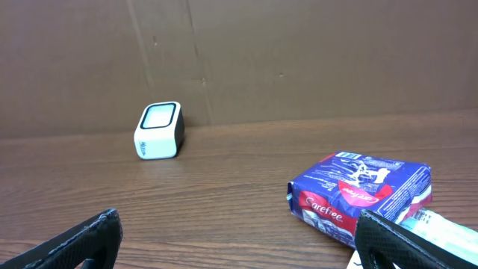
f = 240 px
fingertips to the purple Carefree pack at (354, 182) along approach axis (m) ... 0.16
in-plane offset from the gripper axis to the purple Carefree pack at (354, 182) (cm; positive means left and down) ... (-13, 10)
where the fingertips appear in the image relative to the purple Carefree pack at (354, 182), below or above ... below
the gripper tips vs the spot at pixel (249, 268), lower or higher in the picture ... higher
